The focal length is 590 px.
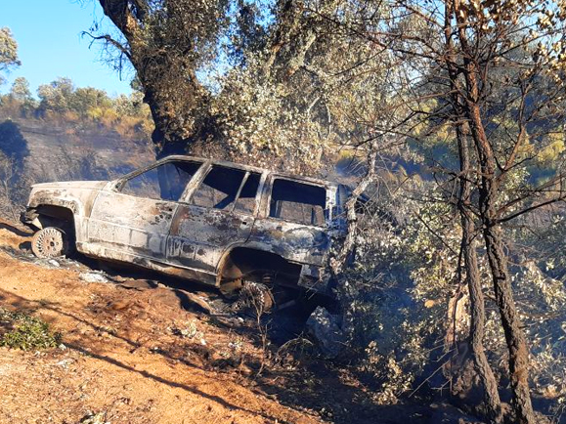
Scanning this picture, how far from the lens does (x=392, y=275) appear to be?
21.7 feet

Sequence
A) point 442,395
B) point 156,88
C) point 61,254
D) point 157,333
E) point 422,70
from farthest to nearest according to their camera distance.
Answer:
point 156,88
point 61,254
point 157,333
point 442,395
point 422,70

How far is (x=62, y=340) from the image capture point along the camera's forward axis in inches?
233

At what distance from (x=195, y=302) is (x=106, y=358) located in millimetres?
2149

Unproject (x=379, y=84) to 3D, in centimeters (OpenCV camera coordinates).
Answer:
(166, -218, 1008)

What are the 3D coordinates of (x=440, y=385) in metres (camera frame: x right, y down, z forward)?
(1.50, 1.65, 5.53)

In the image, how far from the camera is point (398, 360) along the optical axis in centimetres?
588

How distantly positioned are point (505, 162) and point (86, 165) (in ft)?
57.3

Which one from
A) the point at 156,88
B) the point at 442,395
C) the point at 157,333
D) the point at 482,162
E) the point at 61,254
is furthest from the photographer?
the point at 156,88

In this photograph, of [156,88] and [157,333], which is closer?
[157,333]

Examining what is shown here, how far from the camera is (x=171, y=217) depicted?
7.82 m

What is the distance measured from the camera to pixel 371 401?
5.50 meters

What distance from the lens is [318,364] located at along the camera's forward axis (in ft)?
20.9

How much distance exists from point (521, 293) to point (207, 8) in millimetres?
6982

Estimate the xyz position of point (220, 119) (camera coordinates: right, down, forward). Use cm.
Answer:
(-104, -156, 1008)

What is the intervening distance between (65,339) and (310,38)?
21.3 feet

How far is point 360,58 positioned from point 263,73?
170 centimetres

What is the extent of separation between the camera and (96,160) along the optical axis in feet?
63.5

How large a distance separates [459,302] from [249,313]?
300 cm

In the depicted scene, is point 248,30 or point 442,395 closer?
point 442,395

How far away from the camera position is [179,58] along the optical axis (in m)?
10.2

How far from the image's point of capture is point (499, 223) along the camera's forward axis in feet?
10.6

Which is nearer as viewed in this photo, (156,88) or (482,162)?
(482,162)
